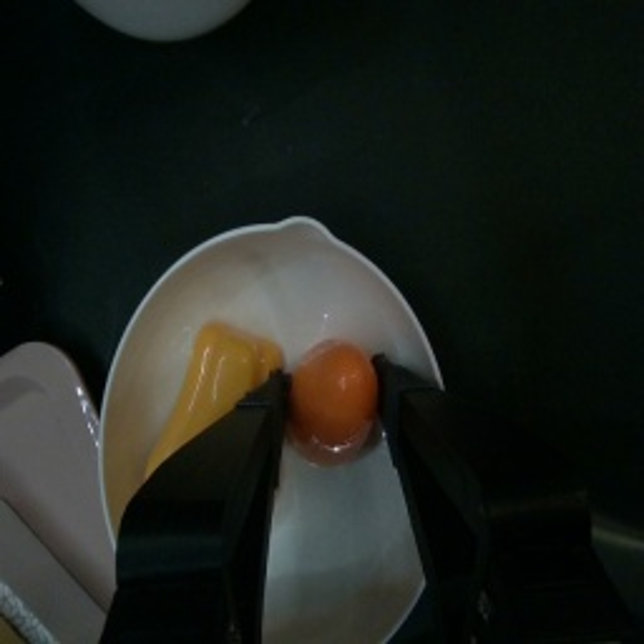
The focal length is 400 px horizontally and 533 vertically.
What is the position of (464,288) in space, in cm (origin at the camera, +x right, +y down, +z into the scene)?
(5.5, -1.1, 15.3)

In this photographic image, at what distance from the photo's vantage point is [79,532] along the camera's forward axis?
0.164 m

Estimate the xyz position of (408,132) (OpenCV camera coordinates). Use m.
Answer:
(0.032, -0.055, 0.149)

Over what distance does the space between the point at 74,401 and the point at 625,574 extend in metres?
0.229

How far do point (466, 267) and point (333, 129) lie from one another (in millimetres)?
65

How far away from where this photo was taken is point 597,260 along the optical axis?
151mm

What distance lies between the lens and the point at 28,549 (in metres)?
0.160

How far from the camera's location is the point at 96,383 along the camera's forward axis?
16.1 centimetres

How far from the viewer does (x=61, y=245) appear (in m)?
0.157

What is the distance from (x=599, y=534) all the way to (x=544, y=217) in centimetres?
10.0

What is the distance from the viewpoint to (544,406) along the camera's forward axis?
156mm

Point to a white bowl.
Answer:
(152, 378)

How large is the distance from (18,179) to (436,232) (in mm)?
165

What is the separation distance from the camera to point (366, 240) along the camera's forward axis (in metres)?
0.153

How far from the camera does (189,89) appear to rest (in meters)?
0.150
